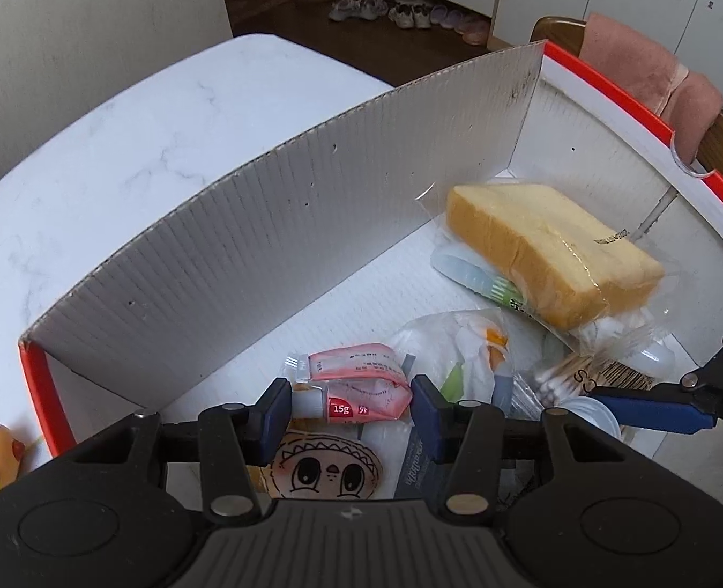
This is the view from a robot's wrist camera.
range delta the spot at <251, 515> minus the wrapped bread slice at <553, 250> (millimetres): -92
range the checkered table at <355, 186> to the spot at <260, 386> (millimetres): not in view
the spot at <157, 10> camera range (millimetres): 740
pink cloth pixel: <644, 73>
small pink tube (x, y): <360, 390>
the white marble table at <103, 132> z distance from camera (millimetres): 289
